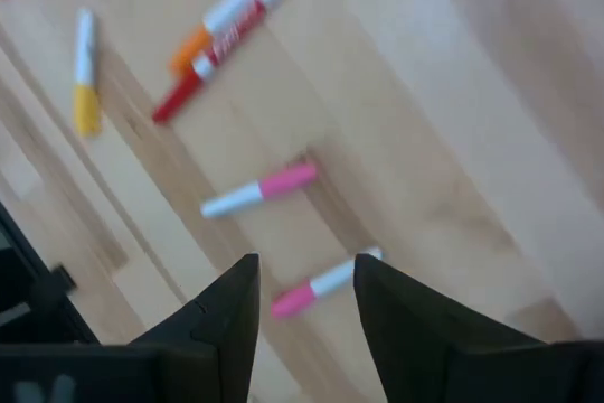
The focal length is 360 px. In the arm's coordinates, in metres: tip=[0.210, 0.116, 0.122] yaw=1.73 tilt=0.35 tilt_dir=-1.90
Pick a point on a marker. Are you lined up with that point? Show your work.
Marker: at (264, 189)
Where the gripper would land: (351, 193)
Gap right in the picture ≈ -0.054 m
Gap up in the picture ≈ 0.002 m
Picture right, in the arm's axes = (cos(yaw), sin(yaw)) = (cos(1.73), sin(1.73)) = (-0.159, 0.987)
Picture up, in the arm's axes = (-sin(yaw), cos(yaw)) = (-0.987, -0.159)
Move = gap right · picture right + gap up · picture up = -0.054 · (-0.159, 0.987) + 0.002 · (-0.987, -0.159) = (0.007, -0.054) m
Target = tip + move = (0.210, 0.116) + (0.007, -0.054) = (0.217, 0.062) m
Distance to move = √(0.007² + (-0.054)²) = 0.054 m
Lined up (within 0.02 m)? 0.054 ≥ 0.02, so no
